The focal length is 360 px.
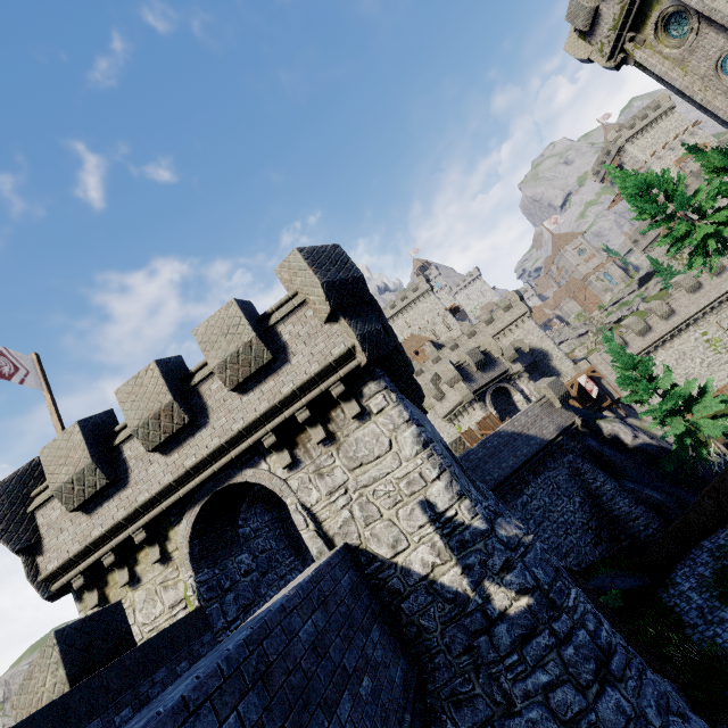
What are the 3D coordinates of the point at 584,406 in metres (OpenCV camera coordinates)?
(24.85, 4.82, 41.09)

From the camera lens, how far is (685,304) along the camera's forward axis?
131 feet

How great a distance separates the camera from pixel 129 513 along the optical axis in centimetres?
876

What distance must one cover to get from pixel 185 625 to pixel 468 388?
2589 cm

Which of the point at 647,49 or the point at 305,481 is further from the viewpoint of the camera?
the point at 647,49

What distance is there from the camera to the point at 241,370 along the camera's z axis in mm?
8500

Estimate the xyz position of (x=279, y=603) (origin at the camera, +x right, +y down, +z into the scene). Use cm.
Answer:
(-114, 324, 492)

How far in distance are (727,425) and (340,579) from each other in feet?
80.0

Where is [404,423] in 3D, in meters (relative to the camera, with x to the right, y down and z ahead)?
(0.91, 1.34, 8.19)

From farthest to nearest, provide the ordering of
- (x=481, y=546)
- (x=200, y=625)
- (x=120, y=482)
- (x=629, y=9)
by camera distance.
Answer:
(x=629, y=9)
(x=120, y=482)
(x=200, y=625)
(x=481, y=546)

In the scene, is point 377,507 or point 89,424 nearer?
point 377,507

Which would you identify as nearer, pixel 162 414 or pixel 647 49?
pixel 162 414

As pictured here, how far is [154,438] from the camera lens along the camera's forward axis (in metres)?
8.68

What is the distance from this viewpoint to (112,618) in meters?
7.13

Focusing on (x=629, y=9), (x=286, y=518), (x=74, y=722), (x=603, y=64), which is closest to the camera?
(x=74, y=722)

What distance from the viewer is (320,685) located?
4570 millimetres

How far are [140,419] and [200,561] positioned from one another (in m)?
3.78

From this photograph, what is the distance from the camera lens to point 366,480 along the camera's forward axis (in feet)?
26.6

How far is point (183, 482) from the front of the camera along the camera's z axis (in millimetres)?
8727

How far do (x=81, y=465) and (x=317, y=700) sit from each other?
25.7ft

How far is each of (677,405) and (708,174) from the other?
18624mm

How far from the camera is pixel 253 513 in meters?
14.9

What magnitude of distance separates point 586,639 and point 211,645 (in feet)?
24.5
